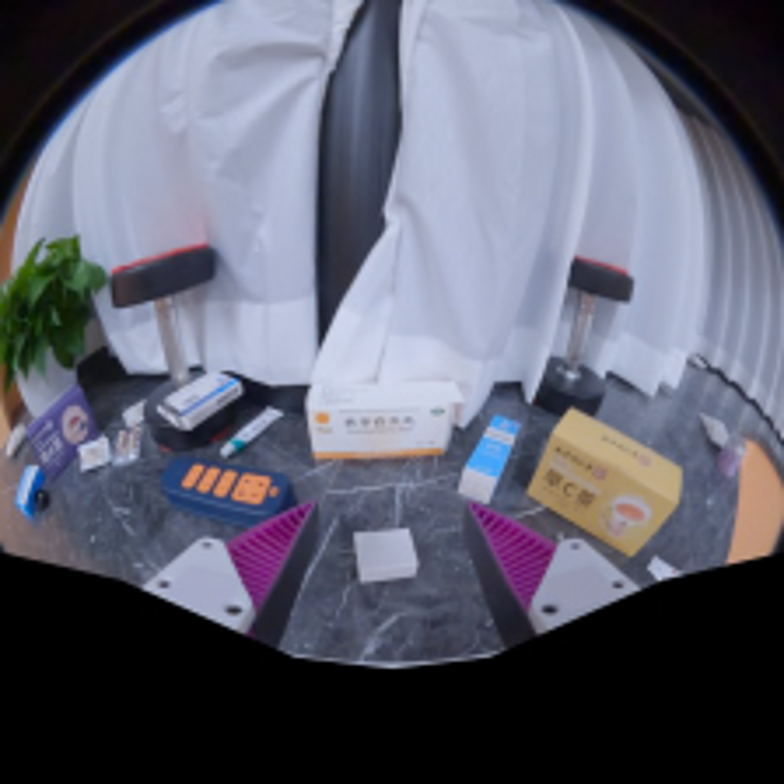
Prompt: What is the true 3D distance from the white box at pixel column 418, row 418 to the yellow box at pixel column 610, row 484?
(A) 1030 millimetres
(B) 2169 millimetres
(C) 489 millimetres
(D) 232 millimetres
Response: D

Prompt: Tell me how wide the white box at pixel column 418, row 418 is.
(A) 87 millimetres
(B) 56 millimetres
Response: A

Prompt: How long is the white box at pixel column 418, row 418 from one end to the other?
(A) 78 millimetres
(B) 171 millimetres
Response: B

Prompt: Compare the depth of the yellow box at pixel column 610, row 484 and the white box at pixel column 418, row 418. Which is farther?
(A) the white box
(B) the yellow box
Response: A

